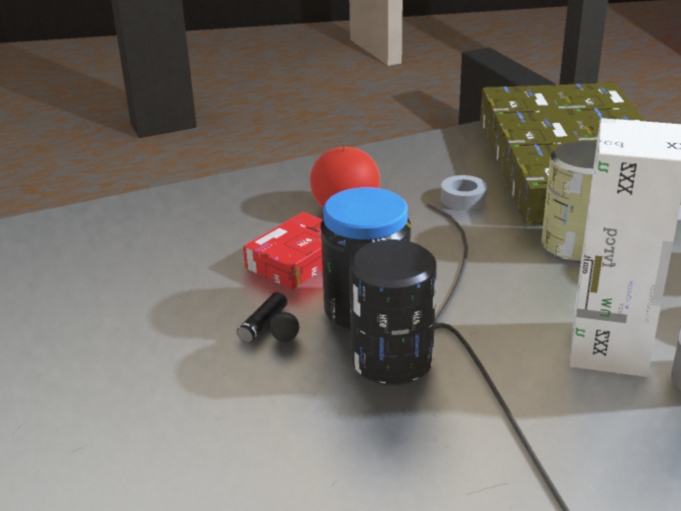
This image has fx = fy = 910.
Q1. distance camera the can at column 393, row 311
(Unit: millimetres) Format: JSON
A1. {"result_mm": 754}

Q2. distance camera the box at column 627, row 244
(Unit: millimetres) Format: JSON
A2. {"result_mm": 738}

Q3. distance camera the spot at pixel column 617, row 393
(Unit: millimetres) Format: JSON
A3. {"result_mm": 783}

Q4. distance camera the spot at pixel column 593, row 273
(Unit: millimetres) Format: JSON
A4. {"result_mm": 760}

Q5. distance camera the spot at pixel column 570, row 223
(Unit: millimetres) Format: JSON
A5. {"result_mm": 941}

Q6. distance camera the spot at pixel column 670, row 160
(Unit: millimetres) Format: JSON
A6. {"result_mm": 694}

